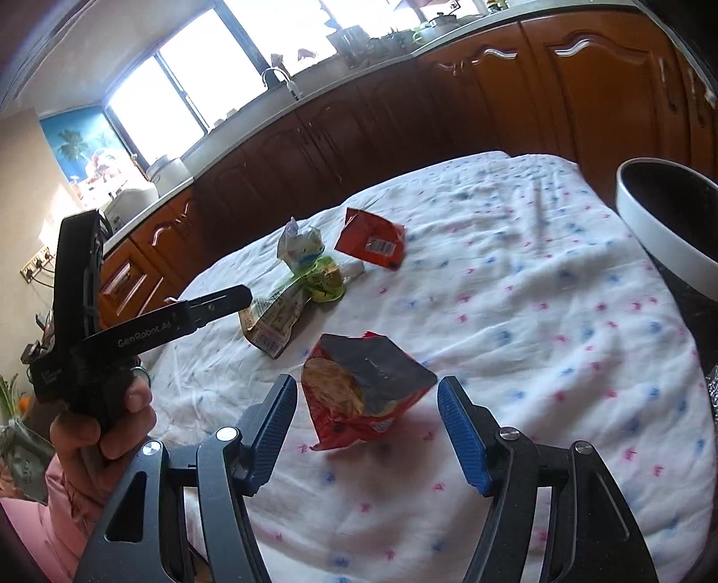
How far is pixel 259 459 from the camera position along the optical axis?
0.235 feet

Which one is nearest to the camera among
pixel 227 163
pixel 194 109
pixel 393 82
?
pixel 393 82

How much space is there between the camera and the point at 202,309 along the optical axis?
153 mm

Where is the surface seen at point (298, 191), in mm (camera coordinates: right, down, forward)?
(-376, -656, 1436)

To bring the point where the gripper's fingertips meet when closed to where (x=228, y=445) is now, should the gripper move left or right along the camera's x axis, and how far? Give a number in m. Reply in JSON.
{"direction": "left", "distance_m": 0.042}

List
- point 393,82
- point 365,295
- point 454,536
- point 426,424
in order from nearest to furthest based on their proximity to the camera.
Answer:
point 454,536 → point 426,424 → point 365,295 → point 393,82

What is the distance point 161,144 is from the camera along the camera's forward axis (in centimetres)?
151.1

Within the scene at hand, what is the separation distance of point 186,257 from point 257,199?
574 millimetres

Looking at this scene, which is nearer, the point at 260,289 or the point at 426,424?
the point at 426,424

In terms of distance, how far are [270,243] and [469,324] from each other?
0.415 meters

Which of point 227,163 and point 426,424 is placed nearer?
point 426,424

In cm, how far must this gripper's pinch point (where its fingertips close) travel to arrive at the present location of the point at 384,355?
1.8

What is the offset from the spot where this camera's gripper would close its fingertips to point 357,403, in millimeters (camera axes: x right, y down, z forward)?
(-4, 9, -4)

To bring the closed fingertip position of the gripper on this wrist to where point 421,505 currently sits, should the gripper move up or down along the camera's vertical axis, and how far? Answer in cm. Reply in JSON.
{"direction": "down", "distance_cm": 6.0}

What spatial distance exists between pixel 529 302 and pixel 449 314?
6.0 centimetres

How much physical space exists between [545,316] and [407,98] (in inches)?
59.63

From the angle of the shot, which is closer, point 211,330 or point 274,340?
point 274,340

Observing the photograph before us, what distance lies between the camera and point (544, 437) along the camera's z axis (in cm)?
10.5

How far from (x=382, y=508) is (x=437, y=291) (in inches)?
6.39

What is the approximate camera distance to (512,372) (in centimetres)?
14.3

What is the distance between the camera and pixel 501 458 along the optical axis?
0.217ft

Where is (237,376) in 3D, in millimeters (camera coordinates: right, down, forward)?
(-134, 73, 264)

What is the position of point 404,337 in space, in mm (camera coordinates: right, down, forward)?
(29, 22, 201)

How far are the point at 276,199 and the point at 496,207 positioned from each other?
1.449 m

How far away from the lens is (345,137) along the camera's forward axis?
4.194 feet

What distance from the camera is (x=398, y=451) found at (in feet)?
0.468

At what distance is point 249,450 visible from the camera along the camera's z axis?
0.232ft
